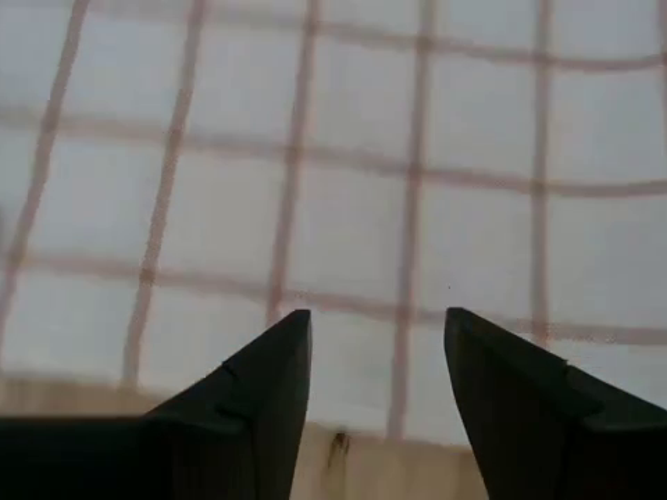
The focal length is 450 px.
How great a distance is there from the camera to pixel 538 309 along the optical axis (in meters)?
0.199

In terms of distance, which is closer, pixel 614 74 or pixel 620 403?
pixel 620 403

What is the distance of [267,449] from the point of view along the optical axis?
64mm

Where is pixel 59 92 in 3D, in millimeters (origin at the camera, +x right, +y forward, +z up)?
(-138, 228, 79)

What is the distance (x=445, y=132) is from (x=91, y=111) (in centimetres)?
17.5

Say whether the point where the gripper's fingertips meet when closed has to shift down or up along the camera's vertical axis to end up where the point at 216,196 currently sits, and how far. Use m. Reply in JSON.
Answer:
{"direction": "up", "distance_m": 0.046}

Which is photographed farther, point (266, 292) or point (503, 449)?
point (266, 292)

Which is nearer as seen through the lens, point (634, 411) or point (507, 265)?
point (634, 411)

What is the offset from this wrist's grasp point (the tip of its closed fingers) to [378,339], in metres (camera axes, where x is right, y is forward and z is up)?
(0.008, 0.090, -0.019)

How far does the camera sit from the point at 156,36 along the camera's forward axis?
233 millimetres

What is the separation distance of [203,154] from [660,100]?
226 millimetres

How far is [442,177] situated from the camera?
0.698ft

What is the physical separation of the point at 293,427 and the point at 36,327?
6.94 inches

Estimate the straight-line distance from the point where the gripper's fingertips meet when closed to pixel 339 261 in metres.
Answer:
0.099

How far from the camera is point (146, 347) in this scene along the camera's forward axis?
201 millimetres

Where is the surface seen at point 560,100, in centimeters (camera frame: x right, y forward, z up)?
(11.2, 21.9, 7.4)

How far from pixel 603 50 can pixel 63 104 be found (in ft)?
0.896

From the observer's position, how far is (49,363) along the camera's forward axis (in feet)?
0.661

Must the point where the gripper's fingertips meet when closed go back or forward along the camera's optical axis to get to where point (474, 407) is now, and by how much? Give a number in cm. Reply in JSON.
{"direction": "back", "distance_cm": 2.1}

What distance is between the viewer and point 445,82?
223 millimetres

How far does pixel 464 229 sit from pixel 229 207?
0.110 meters

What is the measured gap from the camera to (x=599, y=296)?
0.653 feet

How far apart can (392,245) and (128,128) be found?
141 millimetres

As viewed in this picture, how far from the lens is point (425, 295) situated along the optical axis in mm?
202

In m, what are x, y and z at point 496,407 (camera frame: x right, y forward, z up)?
(0.029, 0.079, -0.028)
